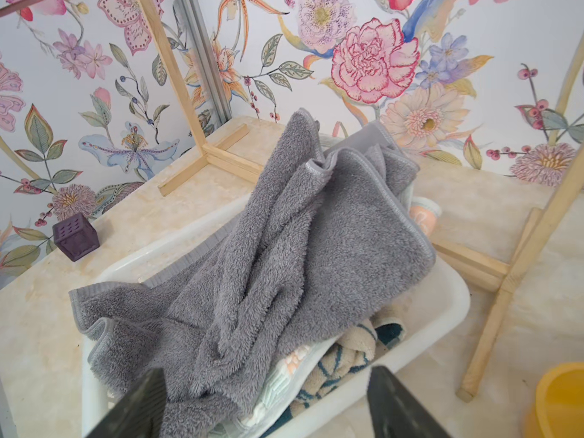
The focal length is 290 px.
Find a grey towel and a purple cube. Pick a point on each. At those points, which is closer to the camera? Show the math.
Grey towel: pixel (322, 248), depth ~ 27.5 cm
Purple cube: pixel (74, 236), depth ~ 53.6 cm
Comparison: 27.5 < 53.6
Closer to the camera: grey towel
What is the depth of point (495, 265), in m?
0.32
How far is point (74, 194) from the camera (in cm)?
65.3
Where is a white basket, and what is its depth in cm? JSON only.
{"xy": [439, 296], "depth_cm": 27.0}
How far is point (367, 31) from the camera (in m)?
0.47
